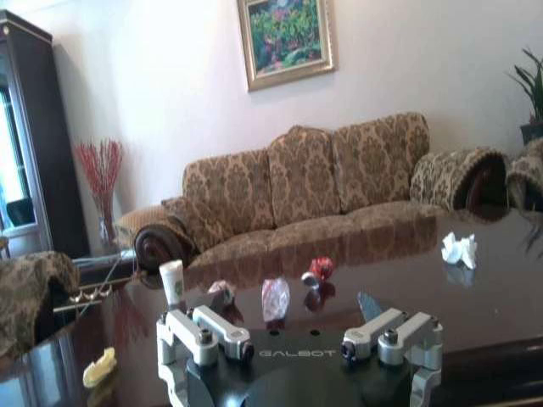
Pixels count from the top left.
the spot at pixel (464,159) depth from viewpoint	1.60 meters.
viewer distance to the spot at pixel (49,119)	2.52 meters.
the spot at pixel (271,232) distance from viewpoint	2.09 meters.
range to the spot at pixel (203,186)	2.34 meters.
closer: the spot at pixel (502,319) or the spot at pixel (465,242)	The spot at pixel (502,319).
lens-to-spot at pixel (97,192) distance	2.55 meters.
